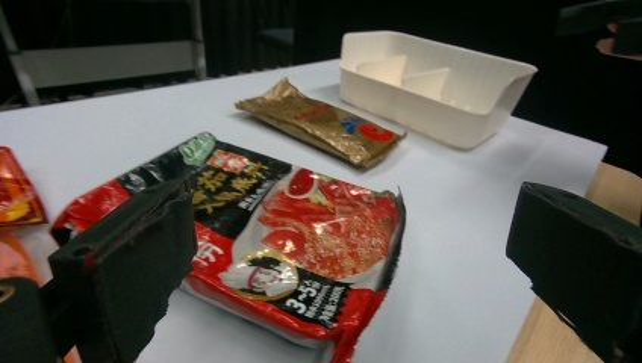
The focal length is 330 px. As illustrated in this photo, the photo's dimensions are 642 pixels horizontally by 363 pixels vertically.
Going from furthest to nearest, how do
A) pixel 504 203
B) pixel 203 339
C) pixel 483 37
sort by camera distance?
pixel 483 37 > pixel 504 203 > pixel 203 339

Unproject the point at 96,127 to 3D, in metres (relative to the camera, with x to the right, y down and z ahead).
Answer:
(-0.242, -0.058, 0.351)

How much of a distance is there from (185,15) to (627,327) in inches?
85.32

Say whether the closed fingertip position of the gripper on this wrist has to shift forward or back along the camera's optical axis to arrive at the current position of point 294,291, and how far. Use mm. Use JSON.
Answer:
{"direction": "forward", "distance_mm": 57}

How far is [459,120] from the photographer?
379 millimetres

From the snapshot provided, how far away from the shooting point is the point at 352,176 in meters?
0.325

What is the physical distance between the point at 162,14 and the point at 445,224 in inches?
79.08

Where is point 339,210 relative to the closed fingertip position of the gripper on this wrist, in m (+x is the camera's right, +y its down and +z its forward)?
(0.003, 0.012, 0.110)

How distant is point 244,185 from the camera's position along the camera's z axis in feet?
0.867

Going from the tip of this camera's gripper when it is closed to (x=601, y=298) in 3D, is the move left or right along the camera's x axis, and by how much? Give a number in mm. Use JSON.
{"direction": "right", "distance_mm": 47}

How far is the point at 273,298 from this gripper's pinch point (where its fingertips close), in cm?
8.0

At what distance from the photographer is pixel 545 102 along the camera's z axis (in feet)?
2.022

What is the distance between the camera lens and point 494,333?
0.643 feet

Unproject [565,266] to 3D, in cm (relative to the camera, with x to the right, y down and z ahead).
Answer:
(5.5, 1.9, 7.3)

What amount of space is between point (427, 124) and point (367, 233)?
0.825 ft

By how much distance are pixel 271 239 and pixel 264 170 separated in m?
0.092

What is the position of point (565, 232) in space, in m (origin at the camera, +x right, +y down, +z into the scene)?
(0.054, 0.011, 0.073)

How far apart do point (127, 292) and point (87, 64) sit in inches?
70.86

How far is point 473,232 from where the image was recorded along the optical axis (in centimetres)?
27.5

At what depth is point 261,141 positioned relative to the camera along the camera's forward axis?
36.7cm

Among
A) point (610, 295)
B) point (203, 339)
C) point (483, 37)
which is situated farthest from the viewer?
point (483, 37)

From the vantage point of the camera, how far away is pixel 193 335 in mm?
174

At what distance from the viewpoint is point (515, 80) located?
0.363 m

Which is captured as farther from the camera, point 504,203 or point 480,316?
point 504,203

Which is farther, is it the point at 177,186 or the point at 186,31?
the point at 186,31

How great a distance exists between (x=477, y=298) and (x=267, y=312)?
143 mm

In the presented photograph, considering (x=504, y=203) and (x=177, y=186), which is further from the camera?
(x=504, y=203)
